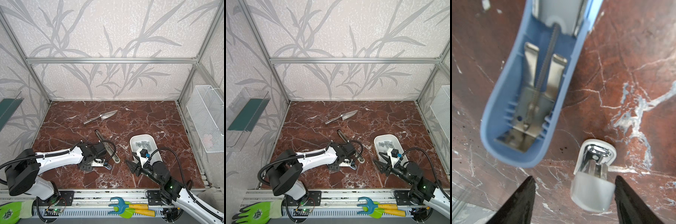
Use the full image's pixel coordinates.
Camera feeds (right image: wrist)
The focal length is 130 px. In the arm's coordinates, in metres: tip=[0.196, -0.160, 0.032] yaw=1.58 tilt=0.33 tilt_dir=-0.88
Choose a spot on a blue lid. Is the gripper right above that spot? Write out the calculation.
Blue lid: at (497, 116)
Going straight down, the gripper lands at: (579, 159)
Gap right in the picture ≈ -0.030 m
Gap up in the picture ≈ 0.064 m
Picture right, in the arm's axes = (cos(yaw), sin(yaw)) = (cos(1.58), sin(1.58)) = (-0.009, 1.000)
Picture up, in the arm's axes = (-sin(yaw), cos(yaw)) = (-1.000, -0.009)
Move = gap right × picture right + gap up × picture up = -0.030 × (-0.009, 1.000) + 0.064 × (-1.000, -0.009) = (-0.064, -0.031) m
Target = tip + move = (0.196, -0.160) + (-0.064, -0.031) = (0.132, -0.191) m
Distance to move = √((-0.064)² + (-0.031)²) = 0.071 m
Lined up (within 0.02 m)? 0.071 ≥ 0.02, so no
